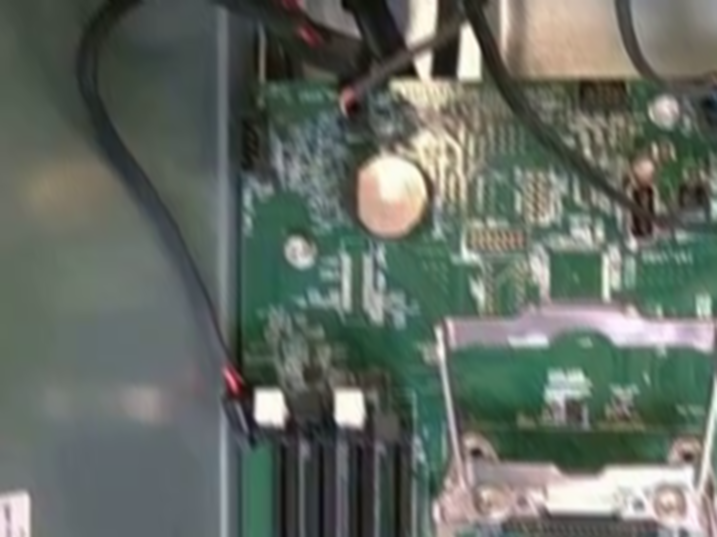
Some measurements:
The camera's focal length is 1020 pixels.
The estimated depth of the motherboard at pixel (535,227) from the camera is 26 cm.
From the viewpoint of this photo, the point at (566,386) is 26 cm away.
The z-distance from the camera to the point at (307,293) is 28 cm.
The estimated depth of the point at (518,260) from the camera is 26 cm.
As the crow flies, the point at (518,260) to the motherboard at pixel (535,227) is 1 cm.
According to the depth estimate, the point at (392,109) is 28 cm from the camera.
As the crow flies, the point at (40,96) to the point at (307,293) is 10 cm.
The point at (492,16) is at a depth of 29 cm.
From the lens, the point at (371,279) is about 27 cm away.
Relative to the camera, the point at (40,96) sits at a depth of 19 cm.
